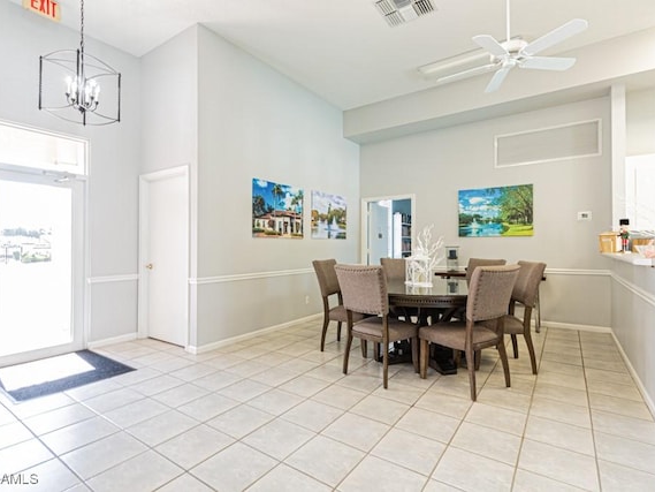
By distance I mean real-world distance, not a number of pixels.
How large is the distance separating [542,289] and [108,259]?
6150mm

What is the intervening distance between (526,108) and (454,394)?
14.9 ft

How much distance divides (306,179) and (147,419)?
4039 millimetres

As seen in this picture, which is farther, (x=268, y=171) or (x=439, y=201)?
(x=439, y=201)

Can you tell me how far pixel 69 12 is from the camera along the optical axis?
3642mm

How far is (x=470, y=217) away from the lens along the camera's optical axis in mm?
5745

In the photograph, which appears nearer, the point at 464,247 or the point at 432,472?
the point at 432,472

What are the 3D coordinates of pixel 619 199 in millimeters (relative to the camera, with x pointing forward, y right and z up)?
(4468, 3853, 607)

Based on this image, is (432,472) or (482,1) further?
(482,1)

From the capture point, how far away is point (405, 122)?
575cm

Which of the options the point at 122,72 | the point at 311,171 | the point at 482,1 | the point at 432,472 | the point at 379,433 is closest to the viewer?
the point at 432,472

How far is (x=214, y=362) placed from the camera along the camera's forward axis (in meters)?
3.60

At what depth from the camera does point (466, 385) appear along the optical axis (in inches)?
117

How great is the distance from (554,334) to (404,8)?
454 centimetres

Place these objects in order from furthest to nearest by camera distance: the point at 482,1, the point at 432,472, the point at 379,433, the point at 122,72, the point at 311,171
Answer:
1. the point at 311,171
2. the point at 122,72
3. the point at 482,1
4. the point at 379,433
5. the point at 432,472

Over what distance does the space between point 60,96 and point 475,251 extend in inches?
244

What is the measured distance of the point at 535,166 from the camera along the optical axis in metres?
5.21

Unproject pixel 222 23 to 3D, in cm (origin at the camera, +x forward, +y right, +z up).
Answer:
(390, -122, 258)

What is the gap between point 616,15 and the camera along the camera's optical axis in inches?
149

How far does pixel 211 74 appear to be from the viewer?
159 inches

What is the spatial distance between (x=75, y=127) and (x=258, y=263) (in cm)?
270

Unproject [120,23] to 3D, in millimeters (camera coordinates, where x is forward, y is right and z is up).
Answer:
(3869, -2389, 2559)

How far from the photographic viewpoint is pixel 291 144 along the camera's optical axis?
17.2ft
